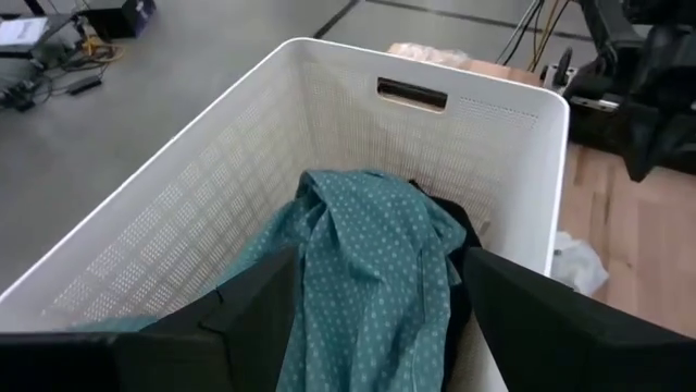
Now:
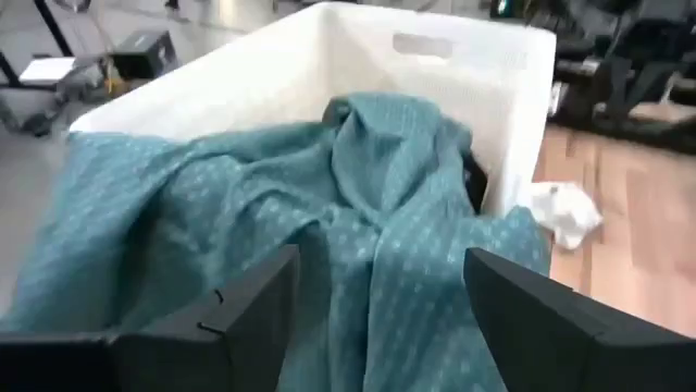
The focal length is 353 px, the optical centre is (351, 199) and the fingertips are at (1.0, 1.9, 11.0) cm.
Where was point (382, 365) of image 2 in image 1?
out of view
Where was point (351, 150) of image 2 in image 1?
[327, 264]
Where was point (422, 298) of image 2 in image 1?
out of view
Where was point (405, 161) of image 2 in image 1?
[387, 306]
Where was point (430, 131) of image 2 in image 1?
[415, 244]
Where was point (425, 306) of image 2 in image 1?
out of view
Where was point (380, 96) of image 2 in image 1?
[357, 190]
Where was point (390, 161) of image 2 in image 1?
[368, 301]
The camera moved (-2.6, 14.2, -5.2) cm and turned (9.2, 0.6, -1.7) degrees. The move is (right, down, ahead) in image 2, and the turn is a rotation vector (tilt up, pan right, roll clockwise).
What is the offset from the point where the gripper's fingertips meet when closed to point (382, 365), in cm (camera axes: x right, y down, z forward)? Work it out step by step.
Same point in image 1: out of view, so can't triangulate
Estimated depth ≈ 16.4 cm
Right of the camera = (x - centre x) × depth / focal length = (382 - 351) × 16.4 / 353 = 1.4 cm
Down from the camera = (y - centre y) × depth / focal length = (365 - 199) × 16.4 / 353 = 7.7 cm
From the fingertips = (right, down, depth) - fingertips = (1.4, 7.7, 16.4) - (1.0, 1.9, 11.0) = (0.4, 5.8, 5.4) cm
If I closed now, would that point be between the fingertips? no
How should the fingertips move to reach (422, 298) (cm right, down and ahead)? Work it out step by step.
Same point in image 1: out of view, so can't triangulate
Estimated depth ≈ 16.1 cm
Right of the camera = (x - centre x) × depth / focal length = (422 - 351) × 16.1 / 353 = 3.2 cm
Down from the camera = (y - centre y) × depth / focal length = (298 - 199) × 16.1 / 353 = 4.5 cm
From the fingertips = (right, down, depth) - fingertips = (3.2, 4.5, 16.1) - (1.0, 1.9, 11.0) = (2.2, 2.6, 5.1) cm
If I closed now, would that point be between the fingertips? no
